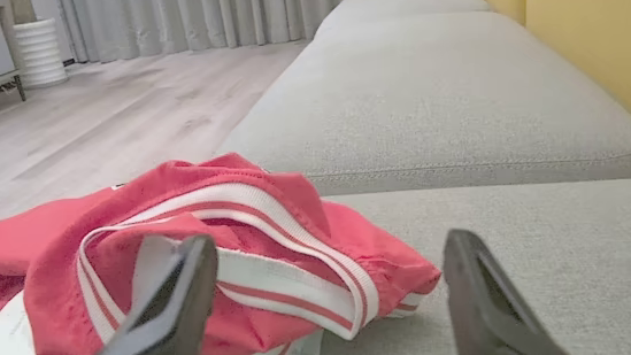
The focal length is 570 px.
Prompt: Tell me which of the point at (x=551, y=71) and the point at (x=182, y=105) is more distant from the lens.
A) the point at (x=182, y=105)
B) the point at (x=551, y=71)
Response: A)

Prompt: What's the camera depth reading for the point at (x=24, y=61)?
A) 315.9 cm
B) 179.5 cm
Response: A)

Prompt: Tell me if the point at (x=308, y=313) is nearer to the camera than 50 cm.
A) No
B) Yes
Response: B)

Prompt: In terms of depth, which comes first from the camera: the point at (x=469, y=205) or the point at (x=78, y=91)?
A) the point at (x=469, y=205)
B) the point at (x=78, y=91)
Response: A)

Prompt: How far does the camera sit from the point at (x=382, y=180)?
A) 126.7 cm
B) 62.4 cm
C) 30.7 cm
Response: B)

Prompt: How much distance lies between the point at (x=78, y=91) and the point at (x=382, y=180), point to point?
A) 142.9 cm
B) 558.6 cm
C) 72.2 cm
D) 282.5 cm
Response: D)

